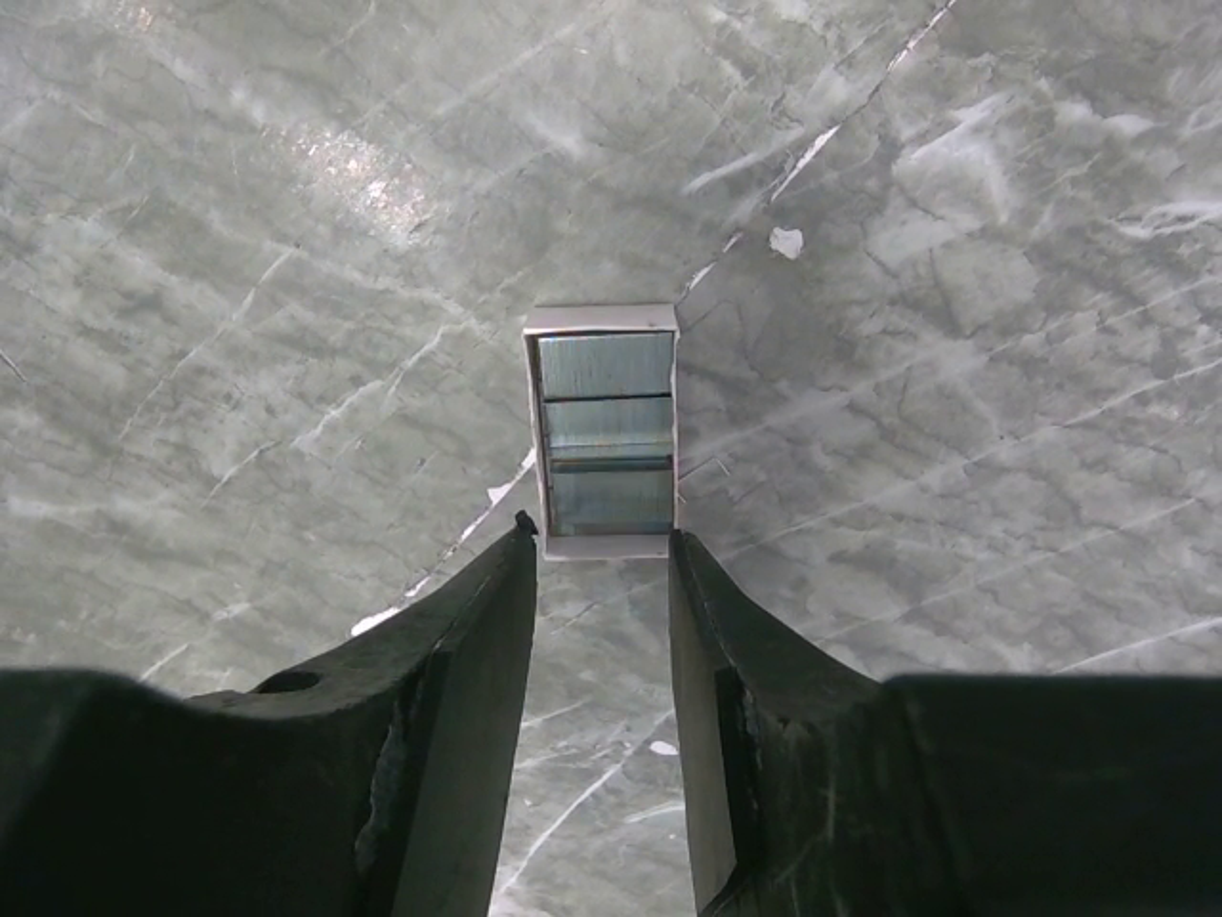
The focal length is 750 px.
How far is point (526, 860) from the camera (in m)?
0.236
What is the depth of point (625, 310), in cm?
15.1
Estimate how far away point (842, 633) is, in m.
0.194
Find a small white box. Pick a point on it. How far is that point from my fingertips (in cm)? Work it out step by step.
Where the fingertips would meet: at (597, 547), depth ~ 14.9 cm
Small white box: at (600, 362), depth ~ 14.5 cm
Forward = object depth - fingertip depth = 14.5 - 14.9 = -0.4 cm
Right of the fingertips ~ 0.1 cm
Down from the fingertips ~ -3.6 cm
Straight-line distance = sqrt(forward**2 + right**2 + down**2) = sqrt((-0.4)**2 + 0.1**2 + (-3.6)**2) = 3.6 cm
